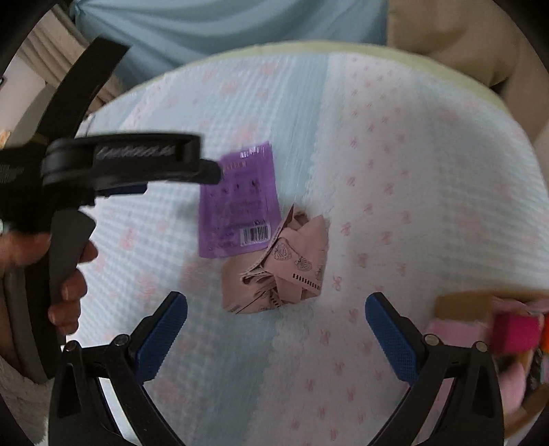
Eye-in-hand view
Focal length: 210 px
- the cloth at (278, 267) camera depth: 184 millimetres
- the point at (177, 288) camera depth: 226 millimetres
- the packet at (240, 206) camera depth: 240 millimetres
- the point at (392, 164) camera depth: 212 millimetres
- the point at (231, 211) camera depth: 240 millimetres
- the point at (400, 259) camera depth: 181 millimetres
